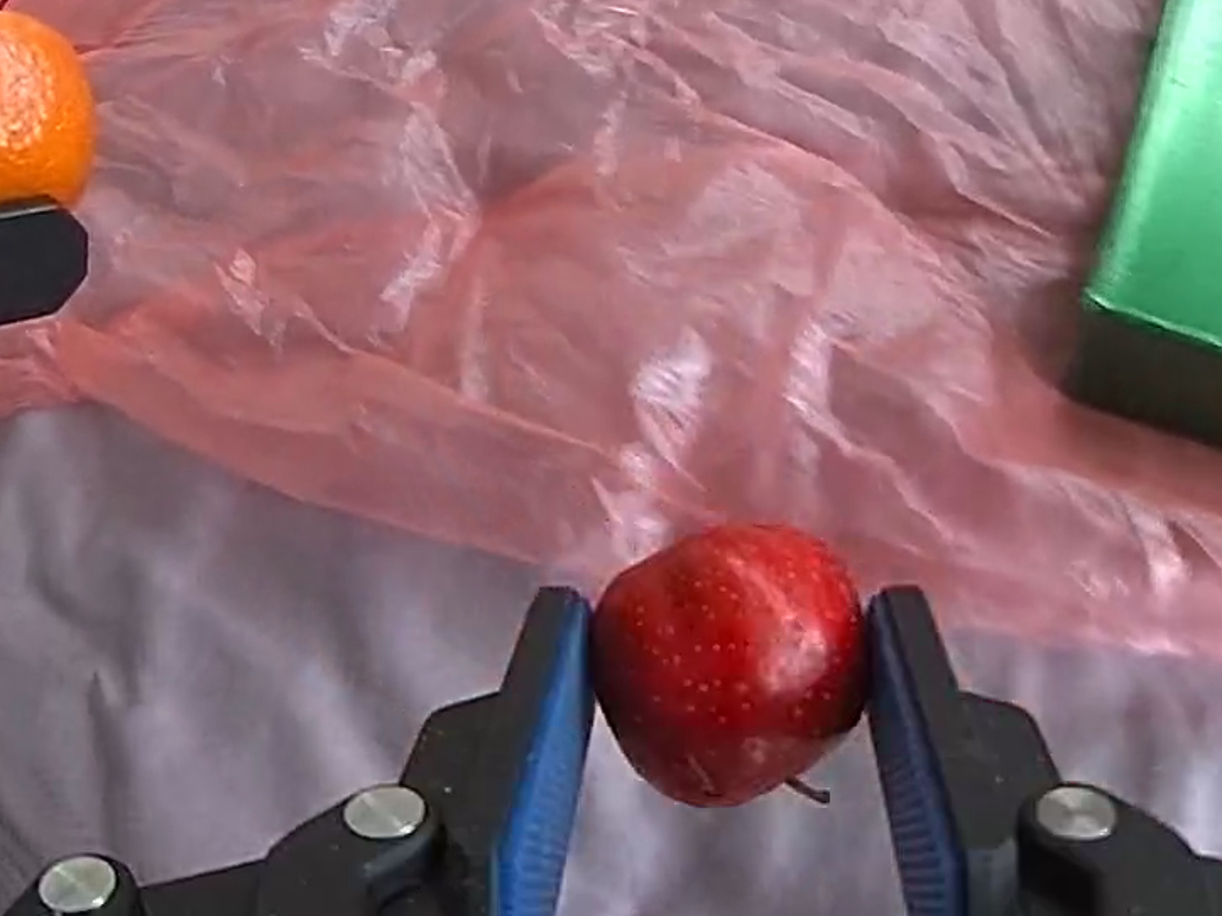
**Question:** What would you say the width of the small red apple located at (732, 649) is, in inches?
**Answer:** about 1.2 inches

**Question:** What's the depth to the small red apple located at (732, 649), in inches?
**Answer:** about 4.2 inches

